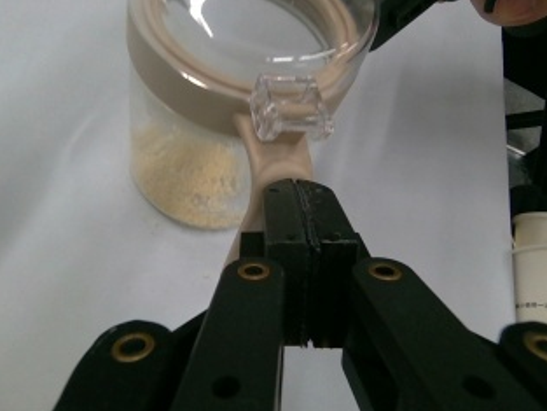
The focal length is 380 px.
Distance of the point at (65, 256) from the lens, in mm? A rough figure will do. Answer in JSON. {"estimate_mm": 159}
Tell me the distance from the viewpoint to the point at (366, 371). Answer in mm. A rough figure will do. Answer in JSON. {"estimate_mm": 73}
Figure out whether the point at (539, 310) or the point at (467, 132) is nearer the camera. Answer in JSON. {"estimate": "point at (539, 310)"}
distance camera the point at (332, 376)
Answer in mm. A rough figure will do. Answer in JSON. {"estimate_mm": 173}
